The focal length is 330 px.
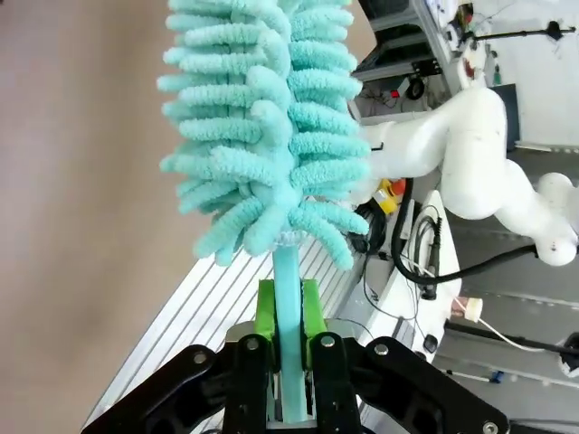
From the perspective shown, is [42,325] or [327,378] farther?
[42,325]

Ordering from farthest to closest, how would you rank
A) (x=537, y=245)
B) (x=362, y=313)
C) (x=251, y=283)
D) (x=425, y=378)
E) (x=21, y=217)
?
(x=362, y=313) > (x=537, y=245) > (x=251, y=283) > (x=21, y=217) > (x=425, y=378)

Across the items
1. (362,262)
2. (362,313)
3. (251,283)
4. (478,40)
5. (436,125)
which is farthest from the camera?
(478,40)

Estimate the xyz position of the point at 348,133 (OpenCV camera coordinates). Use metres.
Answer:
(0.020, -0.030, 0.108)

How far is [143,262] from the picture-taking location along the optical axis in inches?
13.47

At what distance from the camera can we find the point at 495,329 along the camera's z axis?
2.172 metres

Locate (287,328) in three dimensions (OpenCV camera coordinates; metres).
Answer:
(-0.001, 0.041, 0.120)

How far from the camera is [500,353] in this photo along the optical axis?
2.019 m

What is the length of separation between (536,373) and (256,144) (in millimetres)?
2720

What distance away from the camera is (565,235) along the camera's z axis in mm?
526

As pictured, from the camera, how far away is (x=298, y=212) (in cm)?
10.3

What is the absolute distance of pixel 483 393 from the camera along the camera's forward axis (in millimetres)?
1891

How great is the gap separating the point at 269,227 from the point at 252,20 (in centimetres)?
6.6

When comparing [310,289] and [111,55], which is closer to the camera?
[310,289]

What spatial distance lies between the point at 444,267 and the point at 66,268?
111.0 centimetres

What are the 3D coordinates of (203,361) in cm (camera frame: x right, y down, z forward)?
(-2.9, 4.6, 9.9)

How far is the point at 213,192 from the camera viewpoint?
3.99 inches

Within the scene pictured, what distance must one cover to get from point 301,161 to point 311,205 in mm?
15

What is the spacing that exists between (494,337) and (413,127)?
2366 millimetres

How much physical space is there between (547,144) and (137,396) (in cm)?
419.8

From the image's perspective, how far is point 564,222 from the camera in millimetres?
527

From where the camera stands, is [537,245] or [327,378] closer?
[327,378]

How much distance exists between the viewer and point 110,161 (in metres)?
0.305
